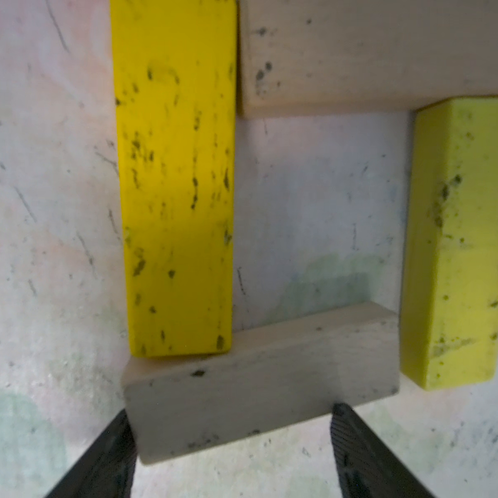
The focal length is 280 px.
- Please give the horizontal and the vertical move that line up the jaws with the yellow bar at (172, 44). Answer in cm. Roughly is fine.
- Left: 1 cm, then up: 10 cm.
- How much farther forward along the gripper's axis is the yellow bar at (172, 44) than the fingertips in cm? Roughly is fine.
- 2 cm.
